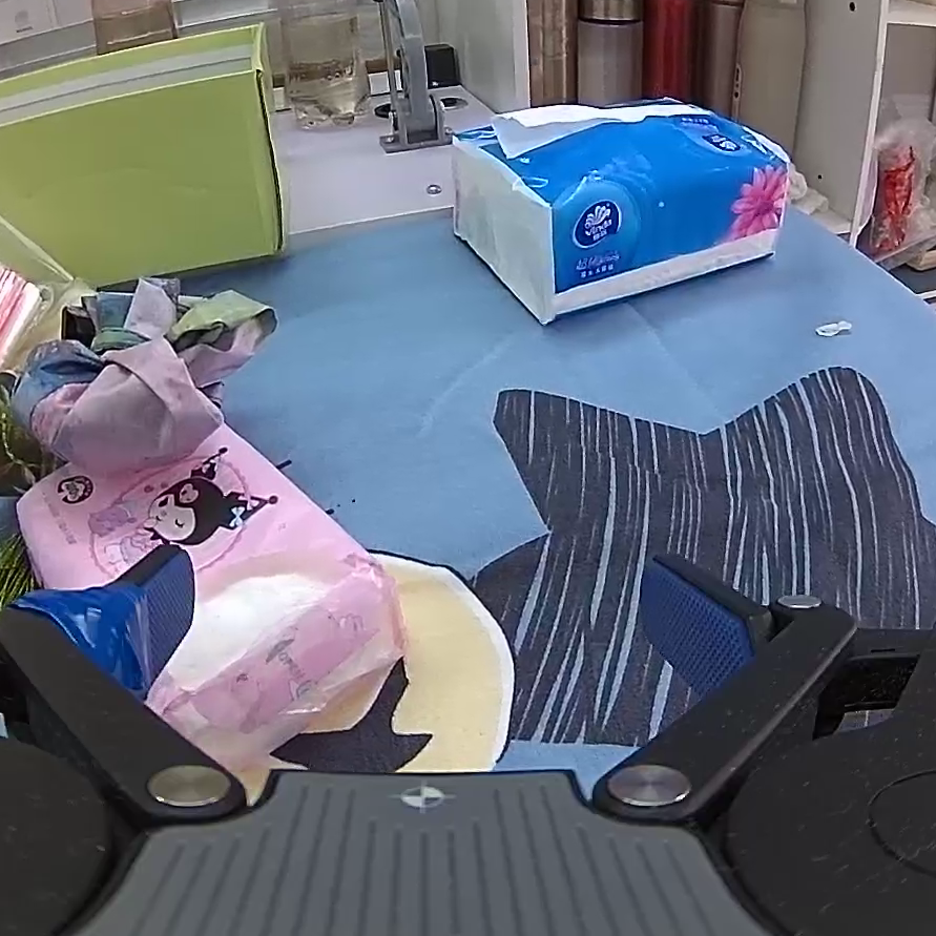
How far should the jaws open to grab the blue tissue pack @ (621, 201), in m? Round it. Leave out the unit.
0.08
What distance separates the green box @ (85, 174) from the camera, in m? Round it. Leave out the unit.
0.32
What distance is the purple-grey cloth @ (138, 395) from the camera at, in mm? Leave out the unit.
194
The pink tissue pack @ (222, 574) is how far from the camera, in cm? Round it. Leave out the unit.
18
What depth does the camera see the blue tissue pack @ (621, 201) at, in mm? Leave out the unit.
299
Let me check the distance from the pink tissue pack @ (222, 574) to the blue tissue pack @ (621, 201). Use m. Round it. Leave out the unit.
0.21
